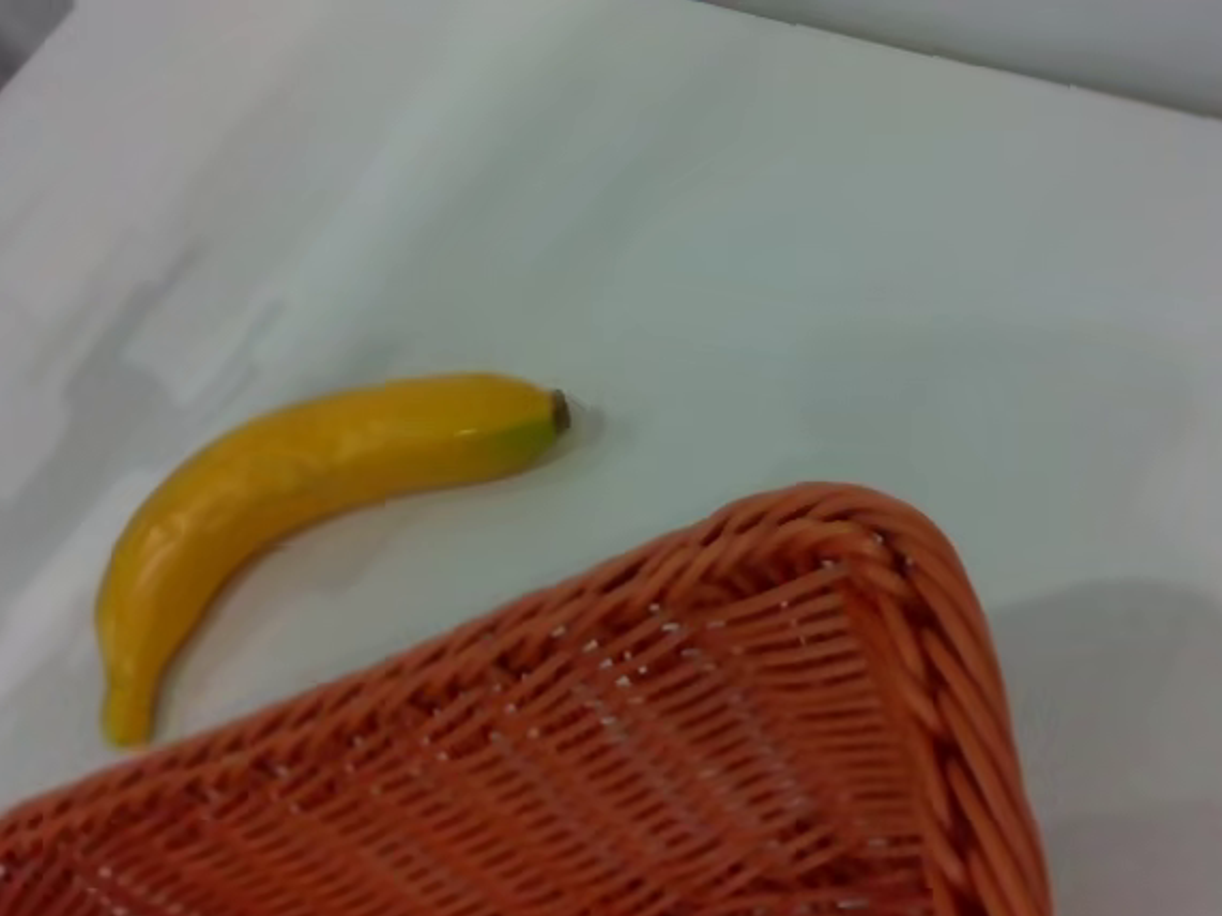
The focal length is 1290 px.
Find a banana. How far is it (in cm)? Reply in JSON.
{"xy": [298, 491], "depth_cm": 42.8}
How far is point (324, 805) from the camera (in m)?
0.30
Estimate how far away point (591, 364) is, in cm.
43.7
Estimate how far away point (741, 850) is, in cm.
31.4
